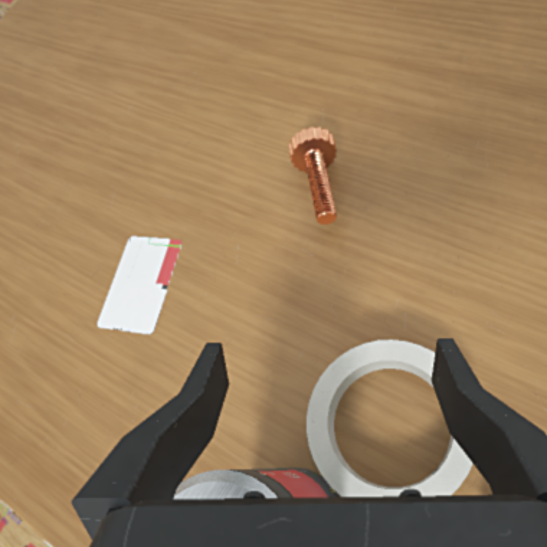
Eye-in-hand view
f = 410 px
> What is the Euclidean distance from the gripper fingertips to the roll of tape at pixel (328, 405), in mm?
about 101mm
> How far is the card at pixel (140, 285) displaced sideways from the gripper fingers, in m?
left 0.158m
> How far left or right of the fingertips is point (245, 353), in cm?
left 6.1cm
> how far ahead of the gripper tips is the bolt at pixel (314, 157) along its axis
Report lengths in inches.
about 8.4in
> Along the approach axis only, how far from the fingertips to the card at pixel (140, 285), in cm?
about 17.9cm
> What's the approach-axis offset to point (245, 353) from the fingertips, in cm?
about 11.8cm
